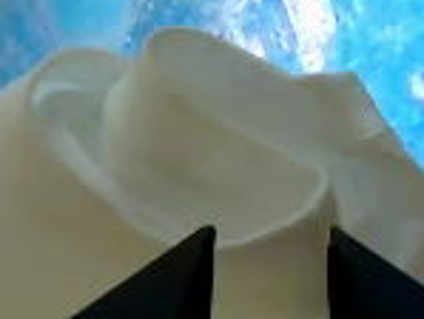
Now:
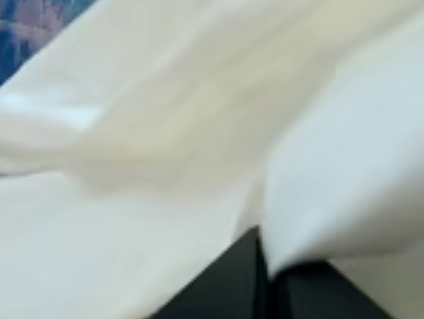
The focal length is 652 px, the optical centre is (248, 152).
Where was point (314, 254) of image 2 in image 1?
moved
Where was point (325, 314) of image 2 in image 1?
on the gripper
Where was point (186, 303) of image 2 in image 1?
on the gripper
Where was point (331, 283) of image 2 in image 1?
on the gripper
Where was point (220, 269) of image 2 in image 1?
on the gripper
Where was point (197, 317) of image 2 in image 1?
on the gripper
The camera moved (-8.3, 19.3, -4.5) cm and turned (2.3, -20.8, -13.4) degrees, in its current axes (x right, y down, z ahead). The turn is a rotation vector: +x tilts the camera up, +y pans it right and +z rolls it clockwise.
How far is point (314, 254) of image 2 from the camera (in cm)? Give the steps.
In image 1: it moved, so can't triangulate
Depth by eye ≈ 13.9 cm
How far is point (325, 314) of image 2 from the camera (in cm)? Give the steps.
In image 1: it moves with the camera, so can't triangulate
Depth by eye ≈ 11.6 cm
